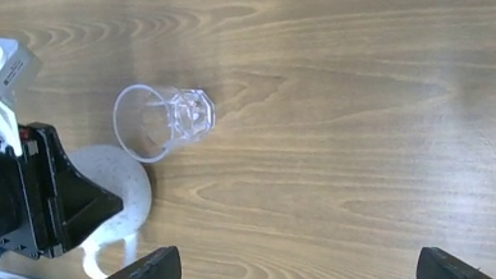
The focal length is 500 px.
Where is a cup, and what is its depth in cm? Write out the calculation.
Position in the image: (156, 119)
Endpoints: (164, 87), (164, 156)
Size in pixels = 156 − 87 = 69 px
Real size ≈ 6.9 cm
Depth = focal length × real size ÷ size in pixels = 500 × 6.9 ÷ 69 = 50.0 cm
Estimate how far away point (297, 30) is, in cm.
40.3
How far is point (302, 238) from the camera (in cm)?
44.9
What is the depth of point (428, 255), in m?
0.136
